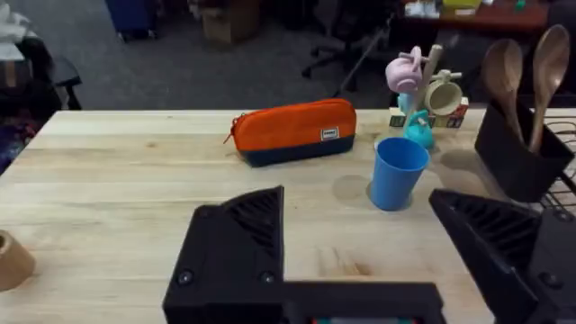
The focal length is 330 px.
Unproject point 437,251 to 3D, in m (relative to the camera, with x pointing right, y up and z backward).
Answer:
(0.223, -0.126, -0.479)

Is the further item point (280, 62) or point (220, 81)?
point (280, 62)

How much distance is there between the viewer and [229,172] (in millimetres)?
593

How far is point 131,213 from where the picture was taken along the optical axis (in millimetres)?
527

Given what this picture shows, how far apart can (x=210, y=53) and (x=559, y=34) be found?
2.998 metres

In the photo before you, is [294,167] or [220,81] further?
[220,81]

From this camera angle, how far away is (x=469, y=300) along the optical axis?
0.429 metres

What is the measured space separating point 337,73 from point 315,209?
2.447 m

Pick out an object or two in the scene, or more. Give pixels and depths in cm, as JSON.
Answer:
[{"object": "small mug tree", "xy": [418, 90], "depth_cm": 55.4}, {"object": "orange pencil case", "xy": [292, 132], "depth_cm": 58.7}, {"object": "bright blue cup", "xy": [395, 173], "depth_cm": 46.3}]

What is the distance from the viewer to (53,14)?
384.5 centimetres

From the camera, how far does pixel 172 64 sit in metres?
2.972

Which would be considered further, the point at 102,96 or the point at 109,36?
the point at 109,36

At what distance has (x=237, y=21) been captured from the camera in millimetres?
3242

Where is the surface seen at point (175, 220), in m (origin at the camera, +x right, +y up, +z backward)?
(-0.174, -0.087, -0.517)

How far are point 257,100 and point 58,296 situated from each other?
2.185 metres

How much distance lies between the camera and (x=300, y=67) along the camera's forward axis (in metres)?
2.903

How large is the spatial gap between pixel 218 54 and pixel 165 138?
2681mm

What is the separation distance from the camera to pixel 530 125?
0.513 m
